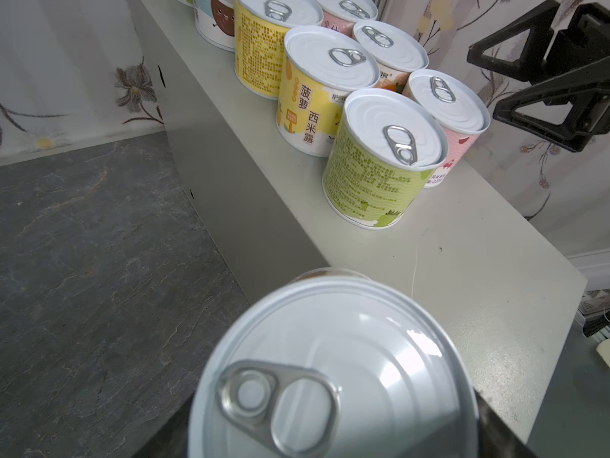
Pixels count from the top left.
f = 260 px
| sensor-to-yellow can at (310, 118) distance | 0.194 meters |
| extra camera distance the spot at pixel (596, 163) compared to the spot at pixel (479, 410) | 0.438 meters |
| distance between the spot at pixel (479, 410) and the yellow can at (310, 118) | 0.185 meters |
